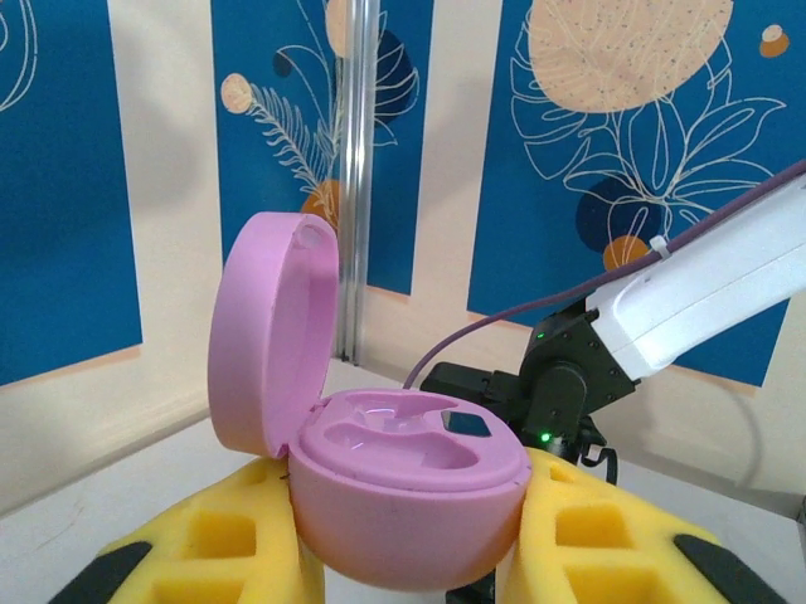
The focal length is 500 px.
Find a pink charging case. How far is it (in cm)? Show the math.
Pixel: (409, 478)
Endpoints: (223, 278), (484, 574)
Span in pixels = √((484 - 223)² + (574 - 278)²) = 395 px
Real span ≈ 5.5 cm
Distance from the camera = focal length × real span / span in pixels = 500 × 5.5 / 395 = 7.0 cm
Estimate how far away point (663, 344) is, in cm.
30.3
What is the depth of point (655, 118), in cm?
62.5
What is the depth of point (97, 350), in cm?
57.4
